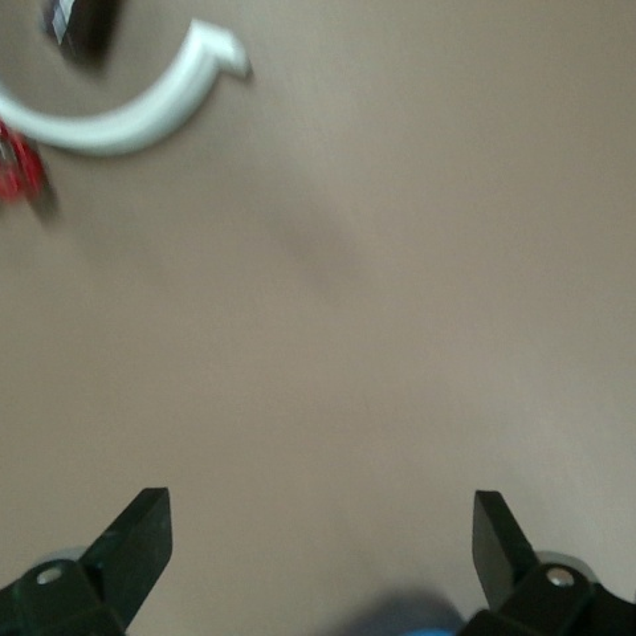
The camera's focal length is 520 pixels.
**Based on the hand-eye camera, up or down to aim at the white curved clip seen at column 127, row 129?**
Up.

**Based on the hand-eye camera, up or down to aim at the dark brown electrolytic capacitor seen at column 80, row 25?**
Up.

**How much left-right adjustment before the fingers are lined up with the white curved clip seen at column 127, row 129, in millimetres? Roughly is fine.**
Left 125 mm.

